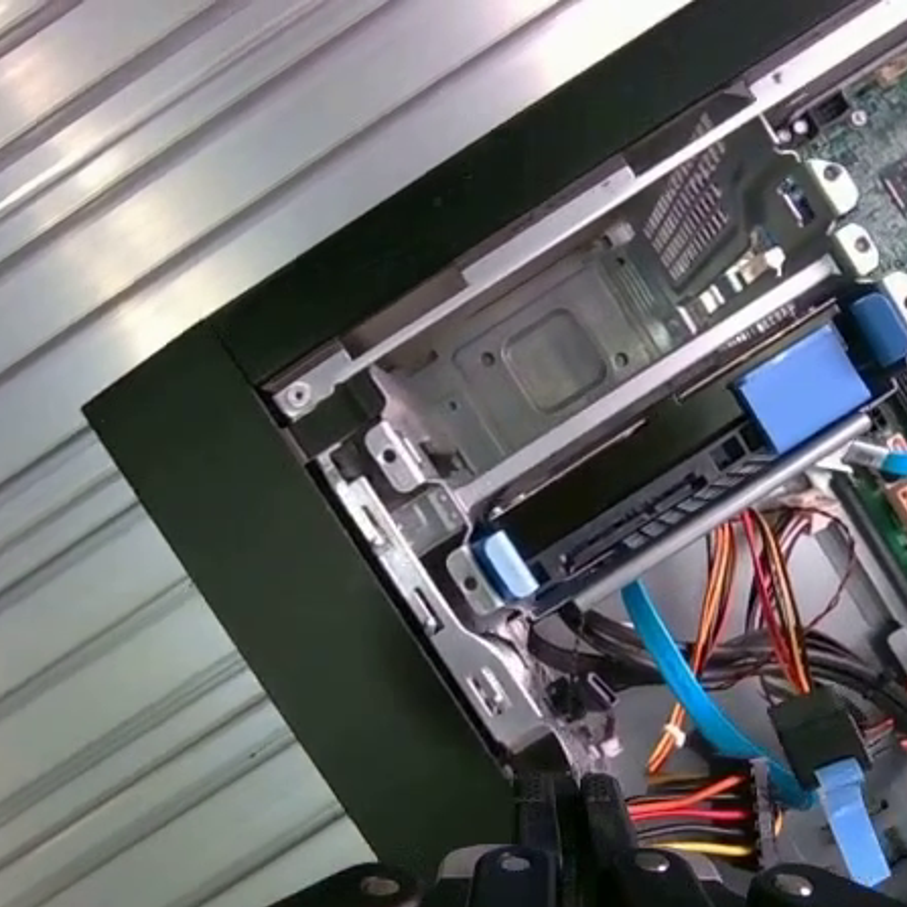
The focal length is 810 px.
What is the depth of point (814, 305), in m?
0.196
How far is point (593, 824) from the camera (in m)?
0.130
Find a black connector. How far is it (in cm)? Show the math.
Pixel: (814, 725)
Edges: (803, 694), (831, 764)
Size in pixels = √((831 - 803)² + (764 - 694)²) = 75 px
Real size ≈ 1.4 cm
Depth = focal length × real size / size in pixels = 810 × 1.4 / 75 = 15.1 cm
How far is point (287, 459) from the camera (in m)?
0.177
